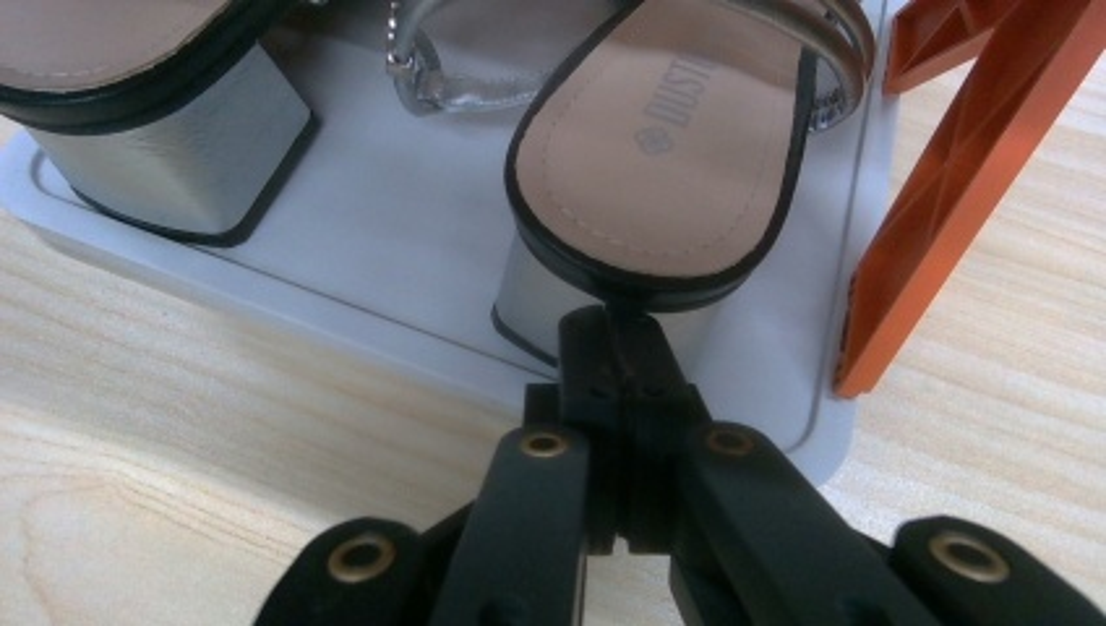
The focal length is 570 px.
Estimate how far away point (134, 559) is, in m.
0.13
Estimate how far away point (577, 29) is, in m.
0.19
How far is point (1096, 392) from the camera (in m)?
0.16
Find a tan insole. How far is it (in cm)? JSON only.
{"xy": [650, 163], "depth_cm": 8.7}
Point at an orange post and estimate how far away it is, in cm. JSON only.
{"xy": [1047, 45], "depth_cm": 10.5}
